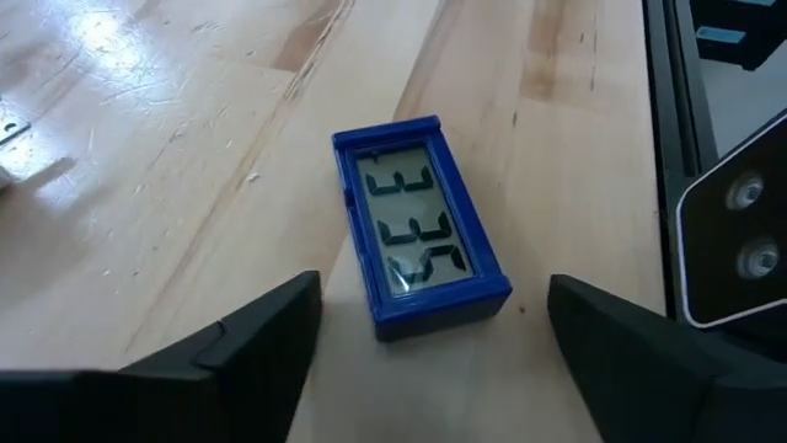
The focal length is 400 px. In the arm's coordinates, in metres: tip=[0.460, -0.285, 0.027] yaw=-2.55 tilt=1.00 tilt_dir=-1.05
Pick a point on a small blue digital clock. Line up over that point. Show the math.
Small blue digital clock: at (438, 287)
Going straight down, the gripper lands at: (433, 295)
Error right in the picture: about -0.002 m
Error up in the picture: about -0.006 m, ignoring height (the point only appears above the landing spot because of the viewpoint)
Picture right, in the arm's axes = (cos(yaw), sin(yaw)) = (cos(-2.55), sin(-2.55)) = (-0.830, -0.558)
Picture up, in the arm's axes = (-sin(yaw), cos(yaw)) = (0.558, -0.830)
Move = error right * picture right + error up * picture up = -0.002 * (-0.830, -0.558) + (-0.006) * (0.558, -0.830) = (-0.002, 0.006) m
New position = tip + move = (0.460, -0.285) + (-0.002, 0.006) = (0.458, -0.279) m
Distance to move = sqrt((-0.002)^2 + 0.006^2) = 0.006 m
Lined up to begin with (within 0.02 m)? 0.006 < 0.02, so yes
